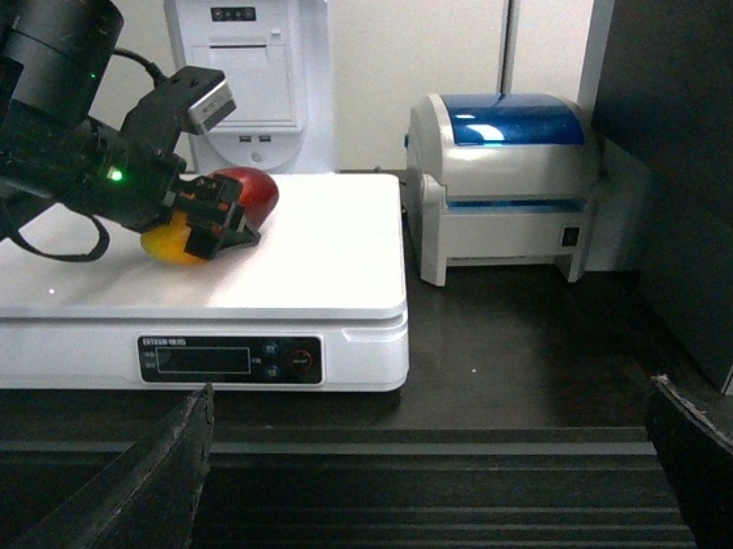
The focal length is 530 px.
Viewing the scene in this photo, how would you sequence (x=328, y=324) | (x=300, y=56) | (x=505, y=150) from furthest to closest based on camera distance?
(x=300, y=56) > (x=505, y=150) > (x=328, y=324)

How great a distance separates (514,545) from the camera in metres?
0.43

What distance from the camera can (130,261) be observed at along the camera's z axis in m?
0.43

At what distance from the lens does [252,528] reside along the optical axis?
42.6 centimetres

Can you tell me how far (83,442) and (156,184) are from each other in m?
0.19

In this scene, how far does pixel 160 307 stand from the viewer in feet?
1.20

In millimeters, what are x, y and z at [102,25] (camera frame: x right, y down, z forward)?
(-136, -129, 279)

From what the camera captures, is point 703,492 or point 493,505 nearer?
point 703,492

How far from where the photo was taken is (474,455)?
15.50 inches

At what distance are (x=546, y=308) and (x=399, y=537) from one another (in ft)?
0.83

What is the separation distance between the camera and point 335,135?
0.68m

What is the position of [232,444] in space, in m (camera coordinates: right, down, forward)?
(-0.097, 0.125, 0.388)

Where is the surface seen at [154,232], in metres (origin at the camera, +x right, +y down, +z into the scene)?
(-0.154, -0.030, 0.390)

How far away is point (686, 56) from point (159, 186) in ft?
1.16

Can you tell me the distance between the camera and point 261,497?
41.3 cm

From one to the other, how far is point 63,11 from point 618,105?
413 mm

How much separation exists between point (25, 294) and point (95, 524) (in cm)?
38.2

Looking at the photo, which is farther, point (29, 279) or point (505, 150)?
point (505, 150)

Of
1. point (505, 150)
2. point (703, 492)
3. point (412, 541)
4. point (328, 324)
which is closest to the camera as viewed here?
point (703, 492)

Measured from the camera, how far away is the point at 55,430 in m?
0.39

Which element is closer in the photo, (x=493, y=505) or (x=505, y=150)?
(x=493, y=505)

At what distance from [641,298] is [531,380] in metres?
0.19

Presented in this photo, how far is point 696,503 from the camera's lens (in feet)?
0.27
